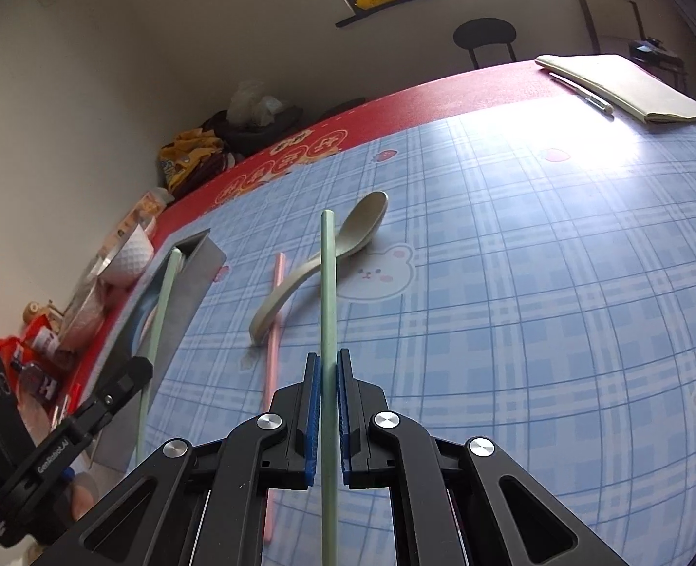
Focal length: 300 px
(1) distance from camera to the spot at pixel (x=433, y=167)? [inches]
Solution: It's about 10.0 inches away.
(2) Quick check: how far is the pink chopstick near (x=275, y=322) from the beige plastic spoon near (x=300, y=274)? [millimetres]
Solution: Roughly 41 millimetres.
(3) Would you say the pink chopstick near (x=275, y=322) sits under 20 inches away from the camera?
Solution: Yes.
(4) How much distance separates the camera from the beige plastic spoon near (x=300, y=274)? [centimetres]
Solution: It's about 20.4 centimetres away.
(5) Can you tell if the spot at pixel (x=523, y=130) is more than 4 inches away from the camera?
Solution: Yes.
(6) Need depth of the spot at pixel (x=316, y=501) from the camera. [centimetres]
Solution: I'd say 11.9 centimetres.
